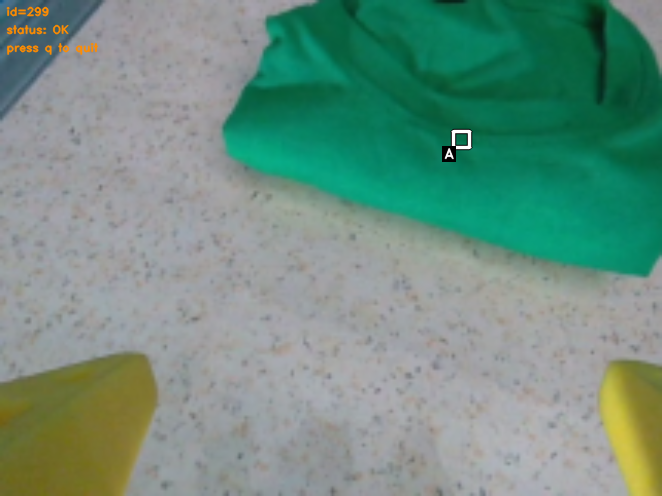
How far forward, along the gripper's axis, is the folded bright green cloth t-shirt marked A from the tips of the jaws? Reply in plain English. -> Measured along the approach axis, the fingertips are short of the folded bright green cloth t-shirt marked A by 0.118 m.
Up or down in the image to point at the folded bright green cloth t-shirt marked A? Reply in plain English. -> Going by the hand-eye camera, the hand must shift toward the folded bright green cloth t-shirt marked A up.
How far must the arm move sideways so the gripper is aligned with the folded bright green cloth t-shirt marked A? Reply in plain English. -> The lateral shift required before the jaws line up with the folded bright green cloth t-shirt marked A is 0.036 m to the right.
